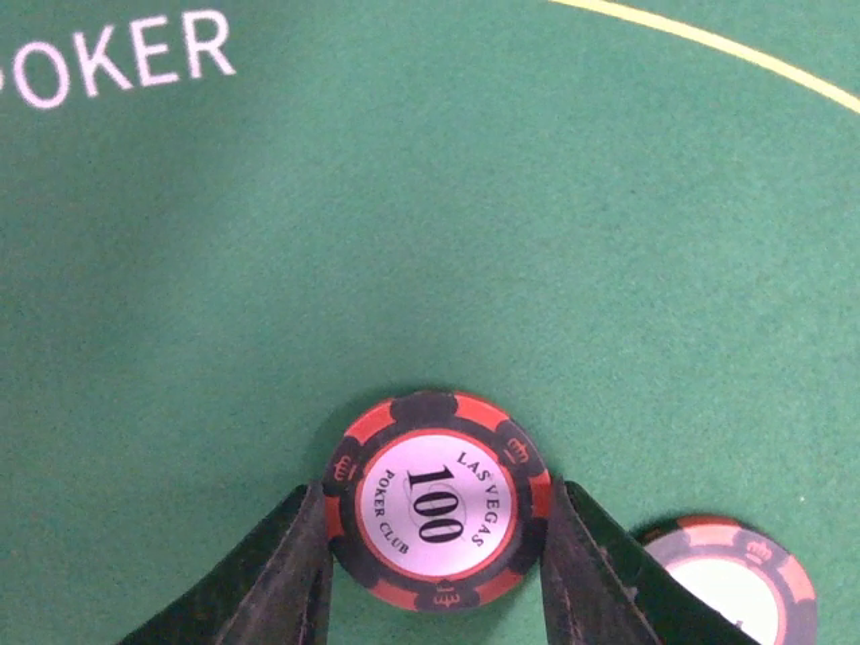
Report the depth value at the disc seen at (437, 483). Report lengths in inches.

It's 3.5 inches away.

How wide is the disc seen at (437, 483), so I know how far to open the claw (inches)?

Close to 1.5 inches.

